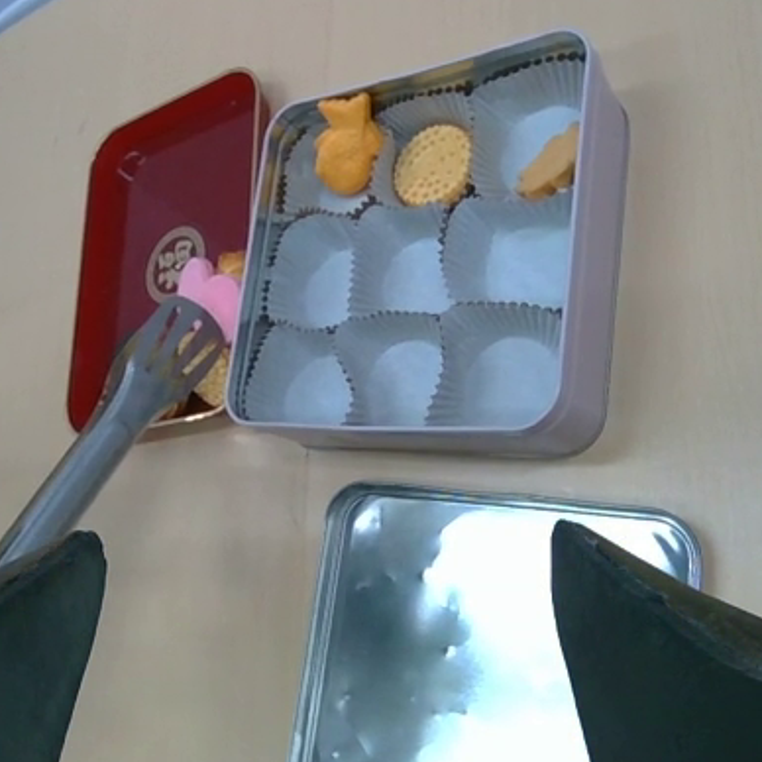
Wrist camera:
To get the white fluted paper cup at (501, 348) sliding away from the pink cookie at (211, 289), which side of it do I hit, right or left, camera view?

left

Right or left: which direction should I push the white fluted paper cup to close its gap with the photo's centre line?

left

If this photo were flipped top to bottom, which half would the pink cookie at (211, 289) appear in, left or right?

left

